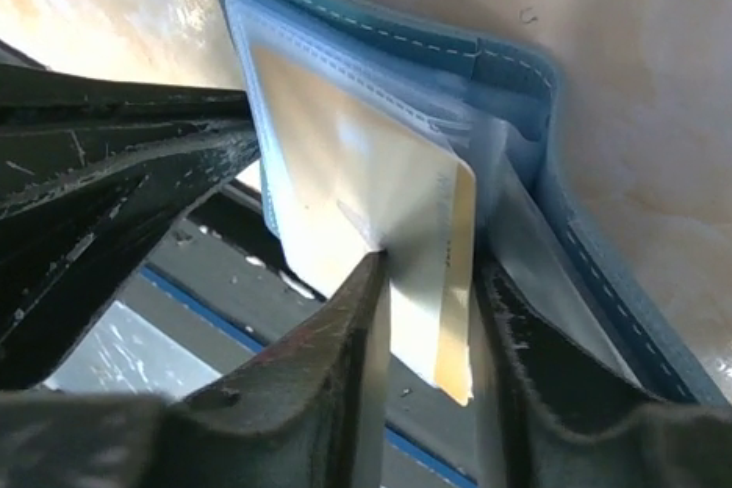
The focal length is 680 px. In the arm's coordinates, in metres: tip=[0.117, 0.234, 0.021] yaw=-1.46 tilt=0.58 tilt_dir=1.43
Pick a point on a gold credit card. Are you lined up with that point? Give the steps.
Gold credit card: pixel (377, 194)
Spot straight below the gripper: (431, 262)
Offset right in the image ≈ -0.008 m
Offset up in the image ≈ 0.023 m
Image right, in the arm's axes = (cos(yaw), sin(yaw)) = (cos(-1.46), sin(-1.46)) = (0.111, -0.994)
Image up, in the arm's axes = (-sin(yaw), cos(yaw)) = (0.994, 0.111)
Move = offset right × image right + offset up × image up = -0.008 × (0.111, -0.994) + 0.023 × (0.994, 0.111) = (0.022, 0.011) m
New position = tip + move = (0.117, 0.234) + (0.022, 0.011) = (0.139, 0.245) m
Length of the move = √(0.022² + 0.011²) = 0.025 m
Lined up (within 0.02 m)? 0.025 ≥ 0.02, so no
